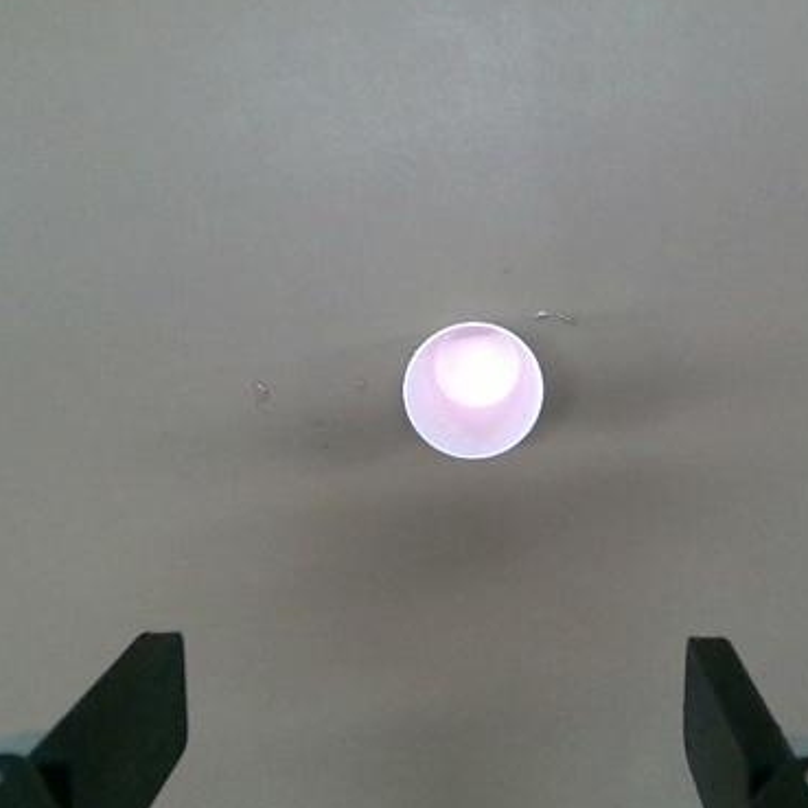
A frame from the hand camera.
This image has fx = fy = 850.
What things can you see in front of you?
I can see a pale pinkish-white cup and a few small shiny specks or drops on a grey-brown surface, plus my two dark gripper fingers.
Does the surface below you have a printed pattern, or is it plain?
It is a plain grey-brown surface with no printed pattern, just a few small marks or drops.
I need the distance from the fingertips to the cup near (474, 390). [centimetres]
Approximately 38.0 centimetres.
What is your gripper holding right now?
Nothing, it's open and empty.
